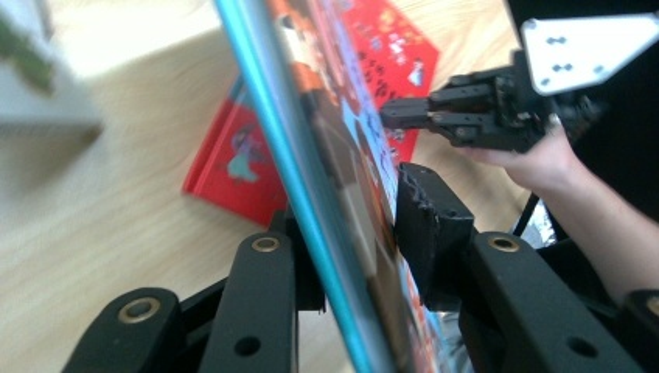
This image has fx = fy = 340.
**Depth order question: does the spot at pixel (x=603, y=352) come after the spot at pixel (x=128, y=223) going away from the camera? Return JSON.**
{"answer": false}

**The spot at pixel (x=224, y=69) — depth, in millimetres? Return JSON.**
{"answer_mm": 242}

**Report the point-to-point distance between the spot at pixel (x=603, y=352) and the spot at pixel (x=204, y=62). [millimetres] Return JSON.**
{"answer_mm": 251}

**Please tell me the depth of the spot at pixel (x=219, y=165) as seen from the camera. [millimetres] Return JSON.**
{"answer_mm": 223}

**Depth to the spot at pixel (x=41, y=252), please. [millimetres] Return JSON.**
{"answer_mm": 178}

